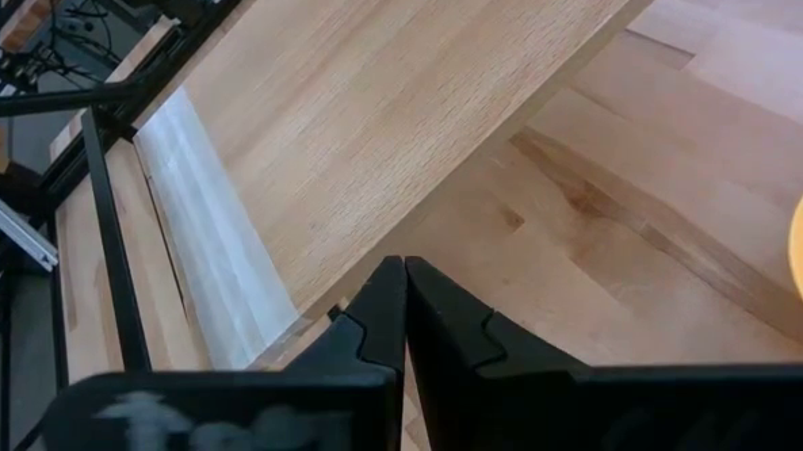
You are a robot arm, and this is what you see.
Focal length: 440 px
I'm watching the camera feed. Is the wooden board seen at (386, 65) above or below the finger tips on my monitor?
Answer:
Above.
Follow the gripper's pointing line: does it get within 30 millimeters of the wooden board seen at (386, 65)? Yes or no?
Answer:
No.
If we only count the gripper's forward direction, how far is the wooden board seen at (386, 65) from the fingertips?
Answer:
108 millimeters.
